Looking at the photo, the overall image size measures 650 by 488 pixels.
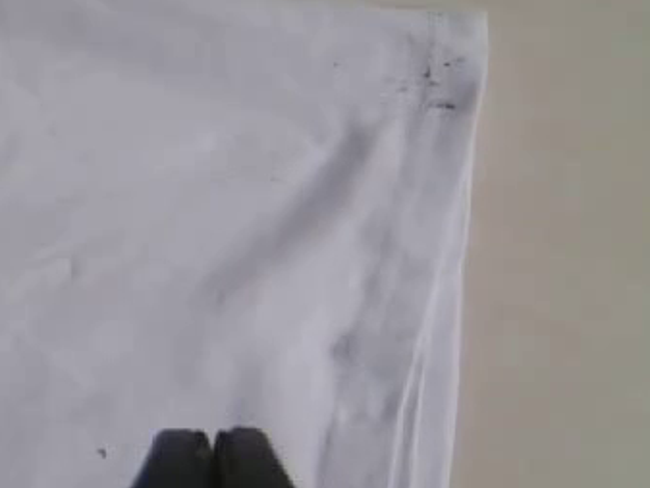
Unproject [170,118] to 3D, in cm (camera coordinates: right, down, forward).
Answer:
(-5.4, -4.4, 32.8)

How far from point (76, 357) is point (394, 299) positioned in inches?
4.15

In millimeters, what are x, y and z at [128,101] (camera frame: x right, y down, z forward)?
(-69, -50, 329)

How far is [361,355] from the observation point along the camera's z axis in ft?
1.01

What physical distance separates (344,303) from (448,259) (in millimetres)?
38

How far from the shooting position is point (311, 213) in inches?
12.63

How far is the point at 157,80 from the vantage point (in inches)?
13.06

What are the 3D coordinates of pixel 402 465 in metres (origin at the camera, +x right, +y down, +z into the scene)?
(0.023, 0.069, 0.300)

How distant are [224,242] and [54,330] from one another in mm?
63

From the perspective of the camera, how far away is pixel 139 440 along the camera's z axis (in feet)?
0.97

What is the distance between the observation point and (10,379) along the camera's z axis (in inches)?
11.74

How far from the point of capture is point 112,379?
0.987ft

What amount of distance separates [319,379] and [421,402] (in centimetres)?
3.3

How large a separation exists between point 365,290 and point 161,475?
21.7 cm

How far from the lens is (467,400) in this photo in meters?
0.31

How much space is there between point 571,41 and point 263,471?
0.915ft

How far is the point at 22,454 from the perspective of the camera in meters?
0.29

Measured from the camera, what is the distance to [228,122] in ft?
1.08
